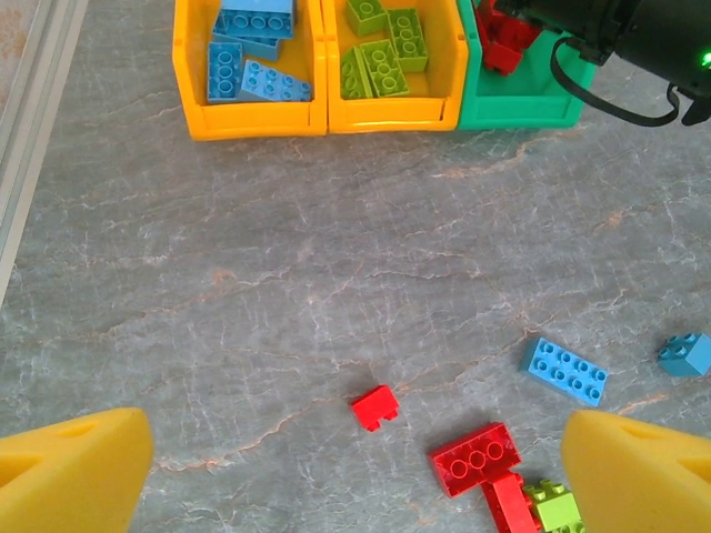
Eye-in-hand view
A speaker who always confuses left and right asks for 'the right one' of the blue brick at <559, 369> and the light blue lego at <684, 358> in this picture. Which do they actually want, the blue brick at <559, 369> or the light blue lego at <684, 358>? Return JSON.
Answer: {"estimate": "the blue brick"}
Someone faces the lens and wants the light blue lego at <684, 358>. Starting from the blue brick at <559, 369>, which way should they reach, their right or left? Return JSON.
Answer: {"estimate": "left"}
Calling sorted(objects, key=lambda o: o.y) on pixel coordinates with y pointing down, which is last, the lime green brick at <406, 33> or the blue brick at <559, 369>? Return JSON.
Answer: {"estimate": "the blue brick"}
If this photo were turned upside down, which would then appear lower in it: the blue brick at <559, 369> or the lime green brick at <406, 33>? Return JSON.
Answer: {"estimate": "the lime green brick"}
